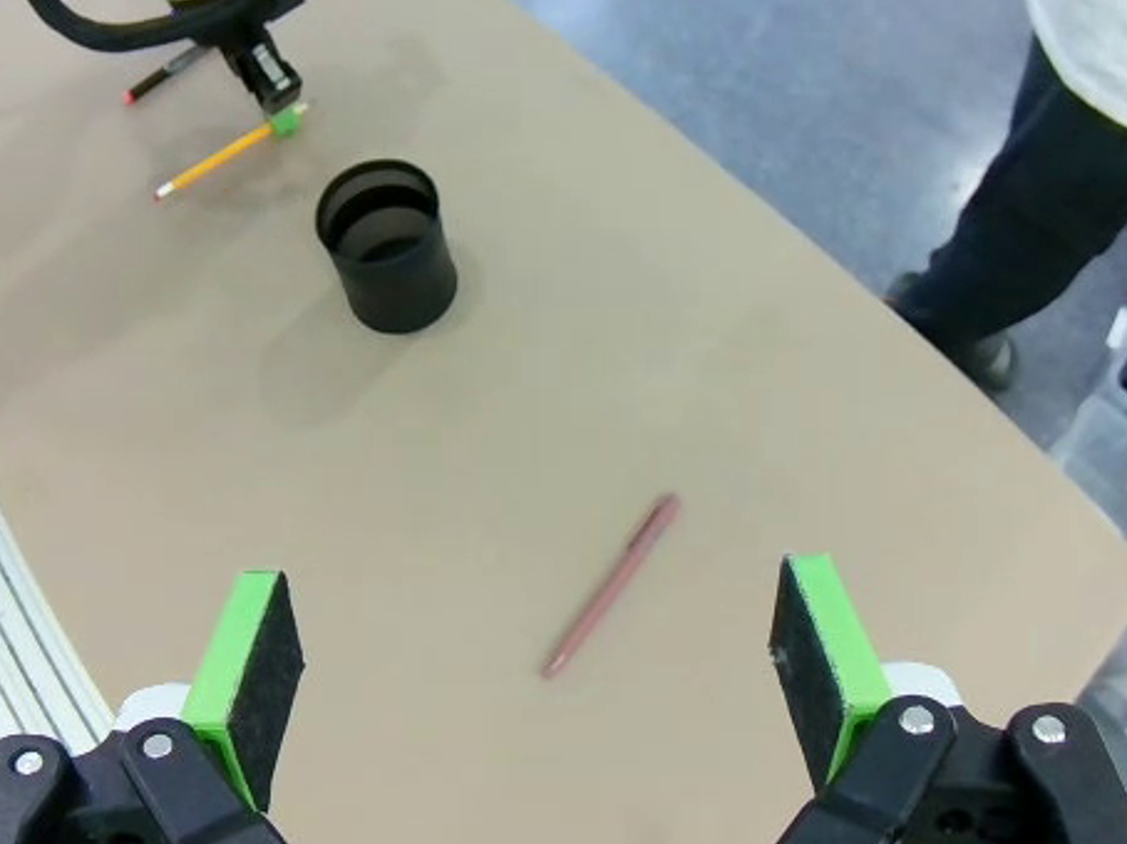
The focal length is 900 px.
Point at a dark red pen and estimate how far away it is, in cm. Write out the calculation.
Position in the image: (614, 587)
Edge pixels: (545, 678), (674, 495)
Apparent size = √((674 - 545)² + (678 - 495)²) = 224 px
Real size ≈ 14.2 cm
Distance = focal length × real size / apparent size = 900 × 14.2 / 224 = 57.1 cm
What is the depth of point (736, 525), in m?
0.562
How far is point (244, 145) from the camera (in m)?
0.703
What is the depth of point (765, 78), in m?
1.957
